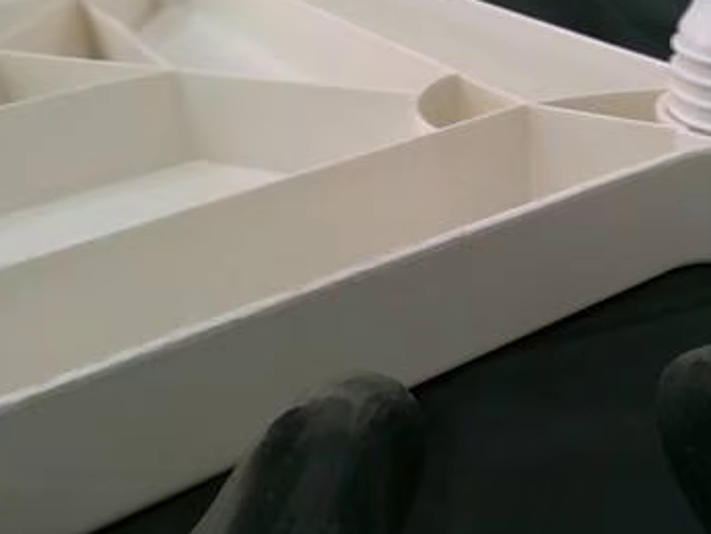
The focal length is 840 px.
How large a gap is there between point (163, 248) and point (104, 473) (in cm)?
5.5

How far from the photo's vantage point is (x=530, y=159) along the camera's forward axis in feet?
0.74

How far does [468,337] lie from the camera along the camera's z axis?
0.17 m

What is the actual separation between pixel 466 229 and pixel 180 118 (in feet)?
0.51

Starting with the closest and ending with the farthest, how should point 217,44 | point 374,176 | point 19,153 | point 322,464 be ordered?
point 322,464
point 374,176
point 19,153
point 217,44

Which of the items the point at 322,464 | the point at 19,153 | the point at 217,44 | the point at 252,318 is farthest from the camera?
the point at 217,44

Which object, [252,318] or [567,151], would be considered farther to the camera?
[567,151]

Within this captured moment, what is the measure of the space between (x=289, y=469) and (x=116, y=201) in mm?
217

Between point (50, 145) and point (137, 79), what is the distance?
0.03m

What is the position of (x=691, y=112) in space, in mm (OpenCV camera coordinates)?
(82, -38, 196)

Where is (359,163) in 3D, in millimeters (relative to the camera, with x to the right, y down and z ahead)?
(1, -25, 202)

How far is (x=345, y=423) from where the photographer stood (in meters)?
0.08

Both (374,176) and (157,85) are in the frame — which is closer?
(374,176)

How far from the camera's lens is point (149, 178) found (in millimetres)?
287

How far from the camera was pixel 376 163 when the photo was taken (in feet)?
0.67

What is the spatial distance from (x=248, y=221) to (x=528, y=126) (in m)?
0.08

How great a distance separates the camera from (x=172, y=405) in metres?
0.15

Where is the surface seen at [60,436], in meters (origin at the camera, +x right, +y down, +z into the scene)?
(-0.047, 0.027, 0.140)

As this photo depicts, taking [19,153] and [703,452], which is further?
[19,153]

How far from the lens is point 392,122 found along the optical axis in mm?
246

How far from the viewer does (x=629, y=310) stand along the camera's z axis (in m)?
0.19

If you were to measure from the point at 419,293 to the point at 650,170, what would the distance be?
0.202 feet

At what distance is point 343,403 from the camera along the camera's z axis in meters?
0.08
